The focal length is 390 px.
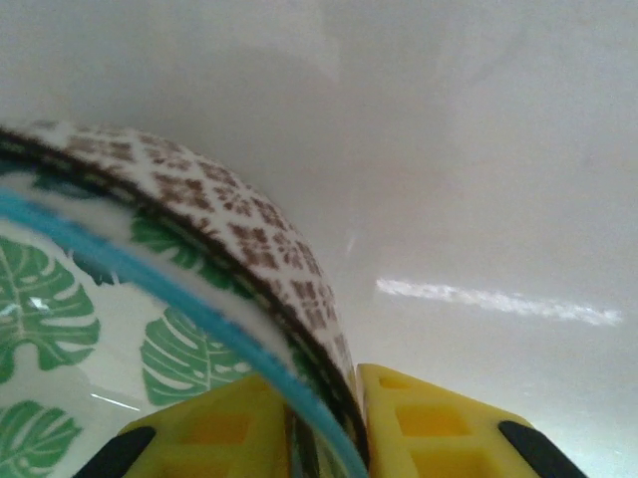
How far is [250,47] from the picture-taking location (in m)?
0.102

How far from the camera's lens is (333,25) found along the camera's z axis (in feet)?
0.318

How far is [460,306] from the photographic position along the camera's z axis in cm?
13.2

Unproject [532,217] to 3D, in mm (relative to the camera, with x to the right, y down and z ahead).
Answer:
(62, -6, 114)

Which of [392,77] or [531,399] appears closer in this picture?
[392,77]

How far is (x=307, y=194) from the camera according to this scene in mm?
119

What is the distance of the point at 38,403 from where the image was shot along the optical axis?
13.1 cm

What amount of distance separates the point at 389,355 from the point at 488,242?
56 millimetres

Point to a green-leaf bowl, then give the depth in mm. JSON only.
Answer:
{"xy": [111, 300], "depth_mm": 115}

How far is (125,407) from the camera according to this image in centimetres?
13.3

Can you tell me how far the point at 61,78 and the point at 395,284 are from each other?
0.118 metres

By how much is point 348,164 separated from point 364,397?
64 mm

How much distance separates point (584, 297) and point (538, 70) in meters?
0.073

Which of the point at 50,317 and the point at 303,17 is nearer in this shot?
the point at 303,17

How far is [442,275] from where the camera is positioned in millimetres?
127

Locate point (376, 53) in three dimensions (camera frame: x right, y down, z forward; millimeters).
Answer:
(14, -47, 99)

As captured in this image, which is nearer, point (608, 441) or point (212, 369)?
point (212, 369)

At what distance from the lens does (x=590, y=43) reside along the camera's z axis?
92 millimetres
